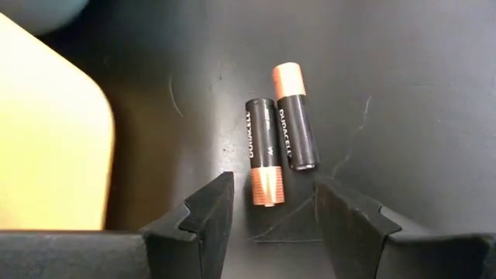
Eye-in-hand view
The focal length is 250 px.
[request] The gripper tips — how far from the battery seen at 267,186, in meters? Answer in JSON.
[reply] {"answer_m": 0.003}
